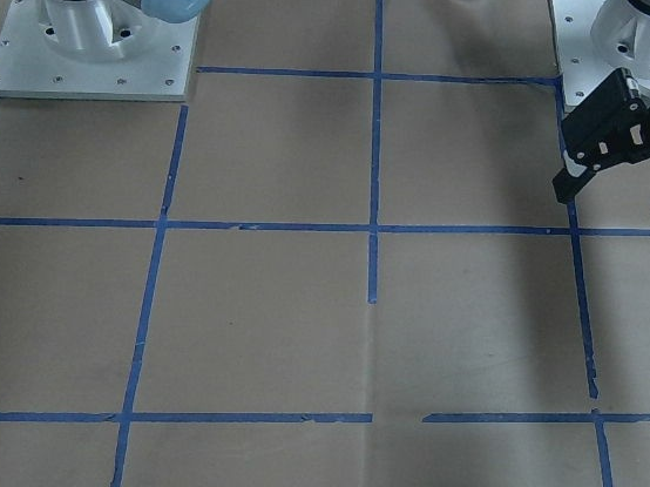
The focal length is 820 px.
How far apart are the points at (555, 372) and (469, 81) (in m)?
0.433
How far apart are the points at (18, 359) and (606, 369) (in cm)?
63.0
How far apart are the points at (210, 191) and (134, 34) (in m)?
0.259
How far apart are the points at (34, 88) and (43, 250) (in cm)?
24.6
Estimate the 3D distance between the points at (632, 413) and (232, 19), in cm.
75.7
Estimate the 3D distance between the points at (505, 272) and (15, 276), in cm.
55.1
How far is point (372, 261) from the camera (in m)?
0.945
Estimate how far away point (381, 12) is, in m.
1.151
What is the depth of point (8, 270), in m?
0.919
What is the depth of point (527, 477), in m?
0.831
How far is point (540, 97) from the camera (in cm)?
108.7
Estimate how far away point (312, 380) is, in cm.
86.7
